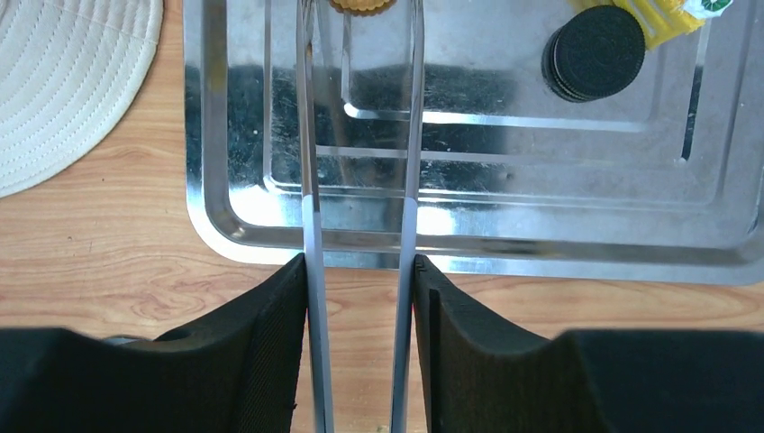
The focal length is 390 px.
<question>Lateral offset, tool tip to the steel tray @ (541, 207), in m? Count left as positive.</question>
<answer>-0.101</answer>
